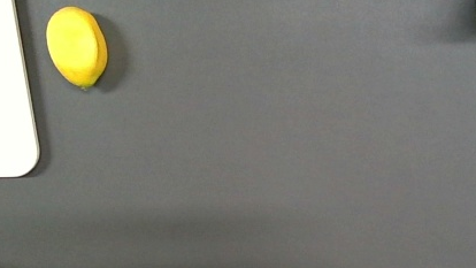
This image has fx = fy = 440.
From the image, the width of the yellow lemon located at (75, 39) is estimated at 6 cm.
